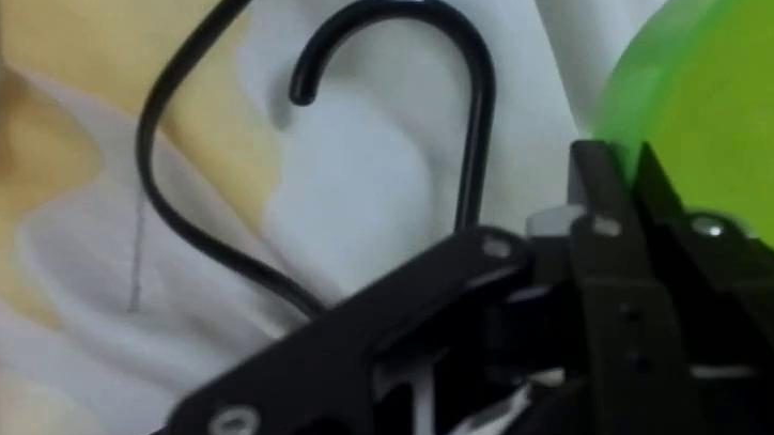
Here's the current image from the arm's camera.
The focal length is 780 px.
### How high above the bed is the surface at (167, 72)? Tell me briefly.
Its height is 1.6 centimetres.

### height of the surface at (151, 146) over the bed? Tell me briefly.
It's 1.6 centimetres up.

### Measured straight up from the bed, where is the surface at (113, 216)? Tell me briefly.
It's 0.0 centimetres up.

